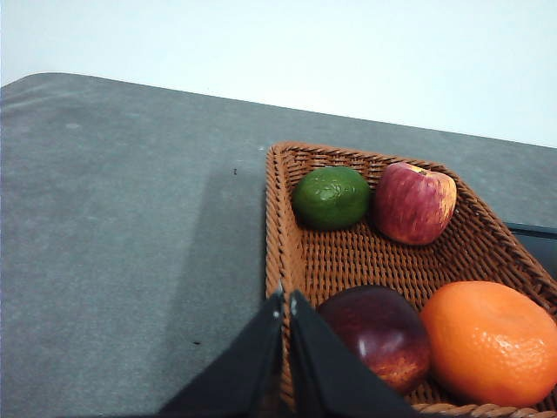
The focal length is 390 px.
How far apart, point to point, are the red-yellow apple seen at (414, 202) and the green fruit seen at (332, 195) (inches)?
2.8 inches

Teleop here, how wide is the red-yellow apple seen at (414, 202) so I can set the jaws (inches)?
2.6 inches

Find the distance between the orange fruit seen at (493, 340) and the camera. Report lengths in inches.
8.3 inches

From this vantage point, how far off is the green fruit seen at (332, 195) (inches)?
13.4 inches

